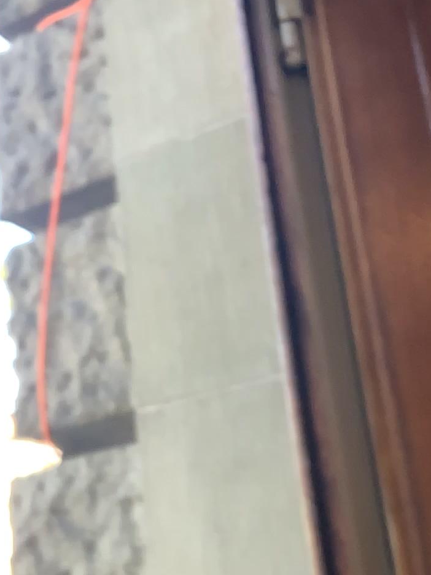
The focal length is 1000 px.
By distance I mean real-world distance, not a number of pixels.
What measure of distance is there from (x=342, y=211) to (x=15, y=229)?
943mm

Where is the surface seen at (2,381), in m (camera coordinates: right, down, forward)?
(-0.45, 0.20, 2.10)

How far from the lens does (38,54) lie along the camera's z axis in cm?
226

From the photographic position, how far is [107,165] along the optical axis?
2067 mm

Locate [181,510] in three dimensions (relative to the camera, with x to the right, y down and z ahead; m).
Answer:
(-0.06, 0.38, 1.71)

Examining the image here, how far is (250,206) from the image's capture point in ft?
5.73

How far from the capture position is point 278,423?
65.0 inches

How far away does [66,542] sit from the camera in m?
1.90

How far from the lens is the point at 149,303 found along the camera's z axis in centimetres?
184

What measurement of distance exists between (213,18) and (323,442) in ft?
2.95

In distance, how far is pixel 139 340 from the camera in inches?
72.3

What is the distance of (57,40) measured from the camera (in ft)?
7.32

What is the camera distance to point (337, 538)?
1389 millimetres

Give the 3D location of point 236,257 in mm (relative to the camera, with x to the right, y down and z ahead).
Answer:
(37, -53, 1771)
